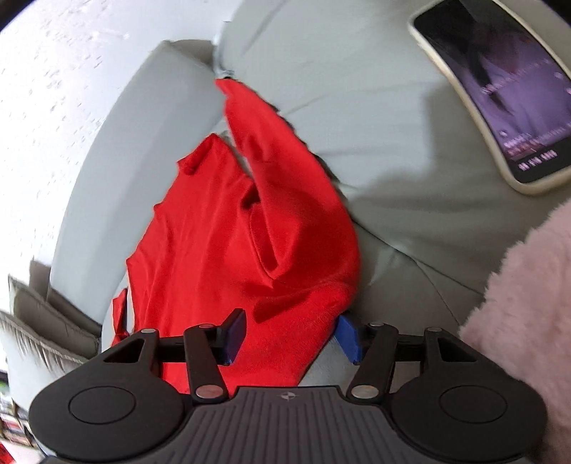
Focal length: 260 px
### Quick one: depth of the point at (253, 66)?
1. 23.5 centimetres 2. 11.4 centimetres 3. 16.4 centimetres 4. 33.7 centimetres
4

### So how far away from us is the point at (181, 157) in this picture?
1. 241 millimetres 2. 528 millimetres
2

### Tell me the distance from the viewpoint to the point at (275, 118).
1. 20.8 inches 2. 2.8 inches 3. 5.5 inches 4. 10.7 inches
4

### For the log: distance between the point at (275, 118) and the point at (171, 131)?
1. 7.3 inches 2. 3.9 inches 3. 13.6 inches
3

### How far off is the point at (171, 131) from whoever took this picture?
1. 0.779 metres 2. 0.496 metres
2

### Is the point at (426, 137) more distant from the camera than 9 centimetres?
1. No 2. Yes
2

